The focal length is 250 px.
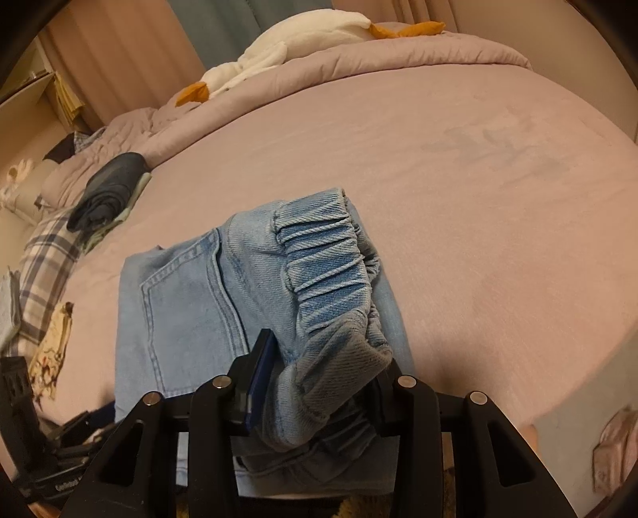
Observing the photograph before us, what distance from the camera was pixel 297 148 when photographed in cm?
28.8

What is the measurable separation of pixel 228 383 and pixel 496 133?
0.328 metres

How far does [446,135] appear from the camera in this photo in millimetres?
214

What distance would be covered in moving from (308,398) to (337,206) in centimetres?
8.0

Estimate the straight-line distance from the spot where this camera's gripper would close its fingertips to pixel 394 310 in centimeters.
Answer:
4.4

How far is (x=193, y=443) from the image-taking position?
0.047m

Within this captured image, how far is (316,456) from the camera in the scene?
9.7 centimetres

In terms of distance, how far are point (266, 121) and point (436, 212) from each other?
1.279 ft

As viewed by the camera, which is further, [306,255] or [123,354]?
[123,354]

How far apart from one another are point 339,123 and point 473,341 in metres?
0.314

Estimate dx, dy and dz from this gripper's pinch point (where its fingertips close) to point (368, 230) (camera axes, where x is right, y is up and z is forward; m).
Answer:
(0.035, 0.068, 0.046)

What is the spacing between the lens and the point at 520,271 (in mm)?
118

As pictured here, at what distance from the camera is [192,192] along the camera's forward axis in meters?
0.331

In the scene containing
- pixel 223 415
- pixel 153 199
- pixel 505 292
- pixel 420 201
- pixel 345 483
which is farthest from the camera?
pixel 153 199

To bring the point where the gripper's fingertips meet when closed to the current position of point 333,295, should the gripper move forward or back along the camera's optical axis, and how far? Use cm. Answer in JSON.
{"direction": "back", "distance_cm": 2.9}

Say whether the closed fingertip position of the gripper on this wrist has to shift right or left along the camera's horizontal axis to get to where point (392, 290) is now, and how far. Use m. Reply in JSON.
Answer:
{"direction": "right", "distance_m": 0.043}

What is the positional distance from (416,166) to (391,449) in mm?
218

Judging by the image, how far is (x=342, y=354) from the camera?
0.078 meters

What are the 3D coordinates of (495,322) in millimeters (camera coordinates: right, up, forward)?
(99, -28, 111)

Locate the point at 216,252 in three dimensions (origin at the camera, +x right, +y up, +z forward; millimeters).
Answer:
(-61, 12, 139)

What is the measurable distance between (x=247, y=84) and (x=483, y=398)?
0.700m

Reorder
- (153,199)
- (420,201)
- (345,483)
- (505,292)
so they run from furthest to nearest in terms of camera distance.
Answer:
(153,199), (420,201), (505,292), (345,483)

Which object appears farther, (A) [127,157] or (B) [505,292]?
(A) [127,157]

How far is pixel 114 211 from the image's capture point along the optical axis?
16.04 inches

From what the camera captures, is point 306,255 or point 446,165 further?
point 446,165

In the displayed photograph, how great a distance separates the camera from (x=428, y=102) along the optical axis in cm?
27.2

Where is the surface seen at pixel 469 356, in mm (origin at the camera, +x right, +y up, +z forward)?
(80, -44, 107)
